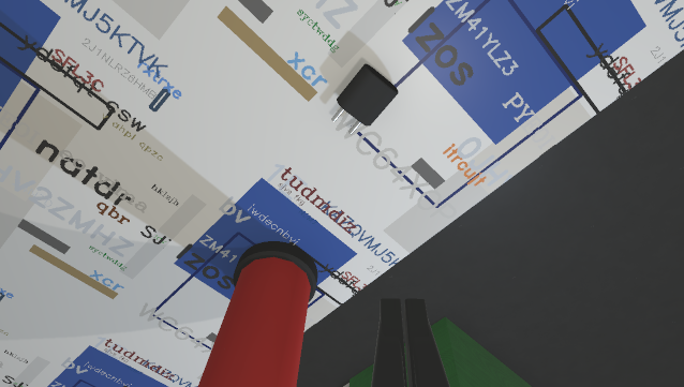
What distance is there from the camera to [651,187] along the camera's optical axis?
1.277 m

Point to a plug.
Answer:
(366, 97)

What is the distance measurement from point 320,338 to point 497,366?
695mm

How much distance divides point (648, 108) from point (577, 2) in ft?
3.472

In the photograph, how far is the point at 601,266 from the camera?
1.440 metres

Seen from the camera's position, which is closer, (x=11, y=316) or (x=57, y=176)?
(x=57, y=176)

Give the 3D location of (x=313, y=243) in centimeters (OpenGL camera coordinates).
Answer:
(-2.9, -5.4, -47.3)

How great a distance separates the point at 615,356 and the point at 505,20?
5.929 ft

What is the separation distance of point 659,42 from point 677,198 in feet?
4.055

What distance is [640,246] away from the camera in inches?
54.71

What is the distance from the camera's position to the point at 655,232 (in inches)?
53.50

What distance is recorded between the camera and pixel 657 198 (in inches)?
51.05

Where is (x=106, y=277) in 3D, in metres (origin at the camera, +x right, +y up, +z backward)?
(-0.262, -0.094, -0.510)

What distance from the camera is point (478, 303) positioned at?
1.551 m

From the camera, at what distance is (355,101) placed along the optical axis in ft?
1.206

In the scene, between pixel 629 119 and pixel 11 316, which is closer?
pixel 11 316

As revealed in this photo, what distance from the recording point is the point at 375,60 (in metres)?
0.371
